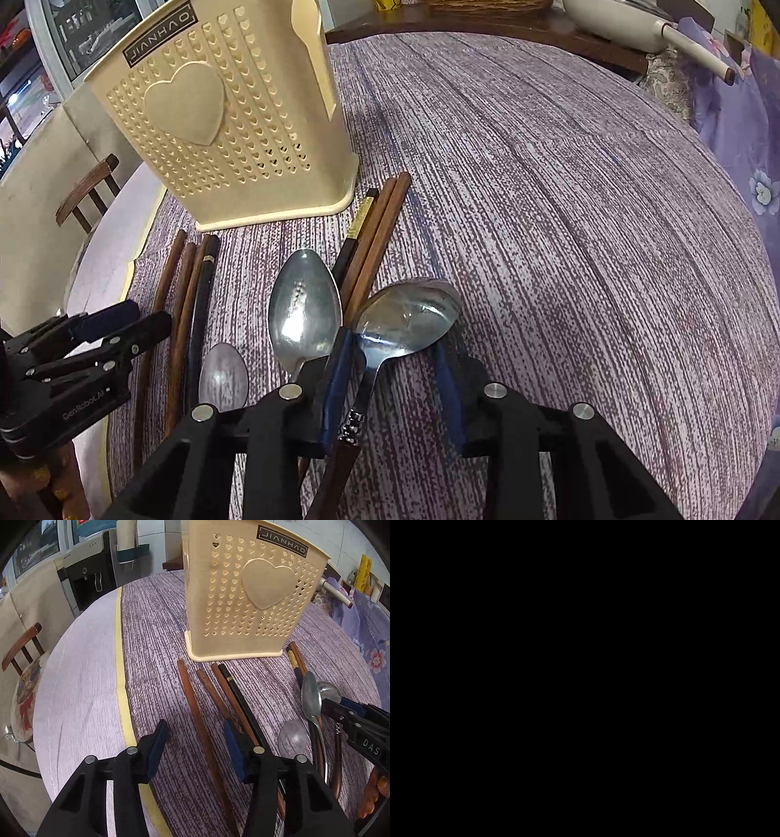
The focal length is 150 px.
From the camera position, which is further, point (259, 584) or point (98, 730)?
point (98, 730)

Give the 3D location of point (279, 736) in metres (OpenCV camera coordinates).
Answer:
(0.076, 0.047, 0.114)

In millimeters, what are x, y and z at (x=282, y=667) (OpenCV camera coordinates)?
(113, -22, 169)

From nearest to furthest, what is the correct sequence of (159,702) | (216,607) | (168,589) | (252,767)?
1. (252,767)
2. (216,607)
3. (159,702)
4. (168,589)

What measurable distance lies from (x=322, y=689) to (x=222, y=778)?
0.567 feet

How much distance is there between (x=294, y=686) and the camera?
0.152m

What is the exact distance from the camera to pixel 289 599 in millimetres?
106

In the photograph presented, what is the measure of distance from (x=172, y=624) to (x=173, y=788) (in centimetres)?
20.5

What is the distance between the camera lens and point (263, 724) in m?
0.128

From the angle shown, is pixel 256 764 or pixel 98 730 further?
pixel 98 730

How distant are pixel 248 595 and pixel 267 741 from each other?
0.130 m

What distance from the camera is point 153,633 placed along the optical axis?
19.6cm

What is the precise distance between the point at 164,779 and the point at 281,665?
182 millimetres

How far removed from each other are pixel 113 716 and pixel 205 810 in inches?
4.64

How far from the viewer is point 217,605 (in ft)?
0.361

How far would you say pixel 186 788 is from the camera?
97mm

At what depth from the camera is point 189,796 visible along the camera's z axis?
0.304 ft

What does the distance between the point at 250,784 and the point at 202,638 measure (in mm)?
142

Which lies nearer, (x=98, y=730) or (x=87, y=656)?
(x=98, y=730)

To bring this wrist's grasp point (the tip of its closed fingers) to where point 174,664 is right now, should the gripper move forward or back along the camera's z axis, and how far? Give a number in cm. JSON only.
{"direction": "forward", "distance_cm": 3.3}

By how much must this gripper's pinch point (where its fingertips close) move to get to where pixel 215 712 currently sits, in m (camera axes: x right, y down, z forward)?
(0.018, -0.009, 0.004)

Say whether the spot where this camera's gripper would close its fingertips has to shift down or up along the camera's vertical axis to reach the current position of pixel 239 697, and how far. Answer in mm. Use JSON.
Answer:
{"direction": "up", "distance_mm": 22}

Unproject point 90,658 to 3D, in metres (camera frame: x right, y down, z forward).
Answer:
(-0.147, -0.035, 0.168)

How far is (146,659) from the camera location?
16.7 cm

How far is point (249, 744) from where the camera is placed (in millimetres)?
78

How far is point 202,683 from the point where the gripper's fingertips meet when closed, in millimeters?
41

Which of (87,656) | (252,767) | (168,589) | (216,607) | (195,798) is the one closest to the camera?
(252,767)
